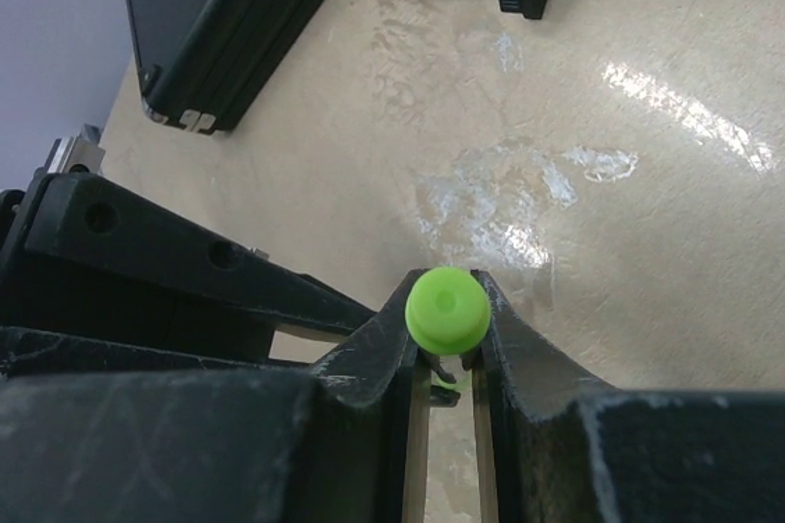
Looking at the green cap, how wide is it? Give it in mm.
14
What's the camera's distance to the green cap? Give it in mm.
86
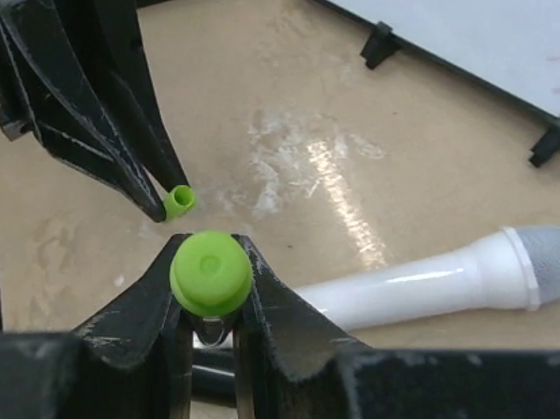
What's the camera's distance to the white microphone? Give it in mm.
292
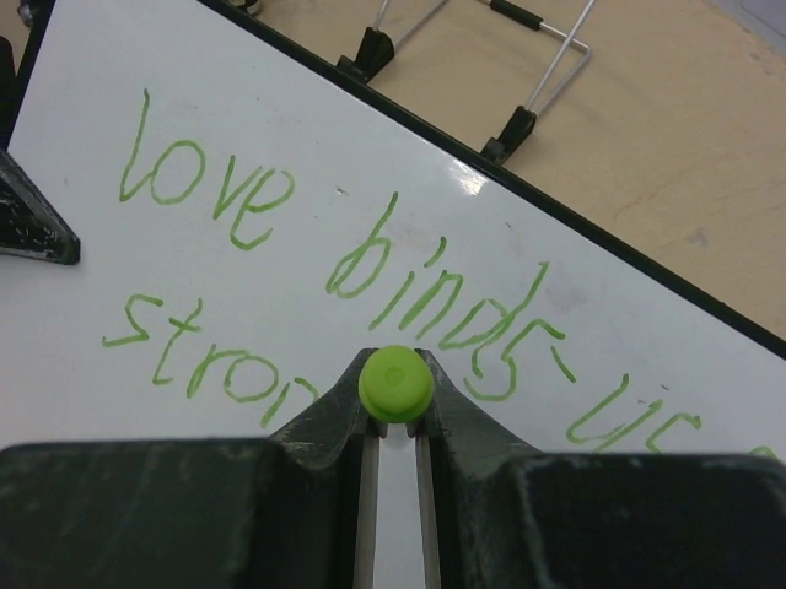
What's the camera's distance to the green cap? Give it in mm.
103
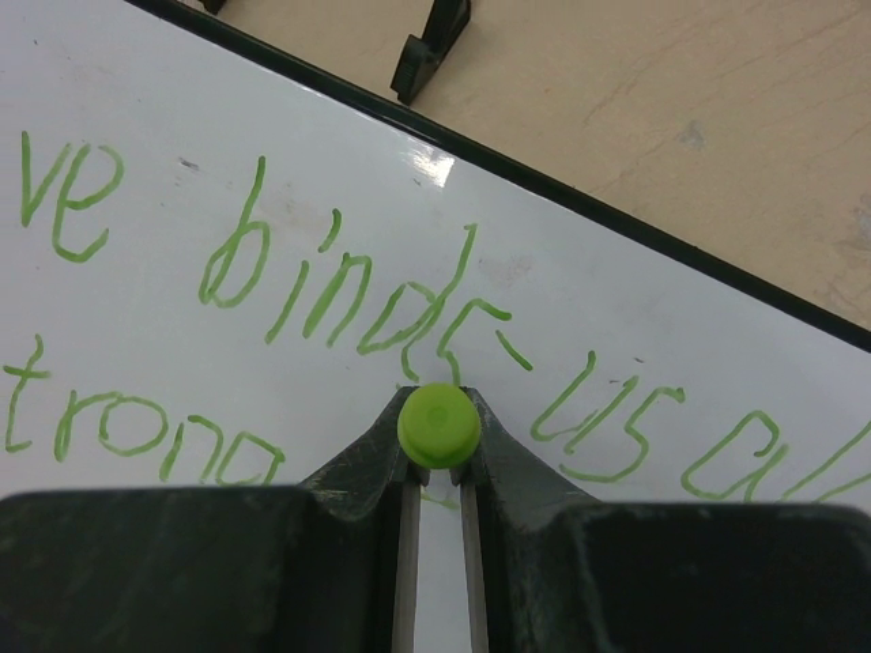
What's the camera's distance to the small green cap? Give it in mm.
101
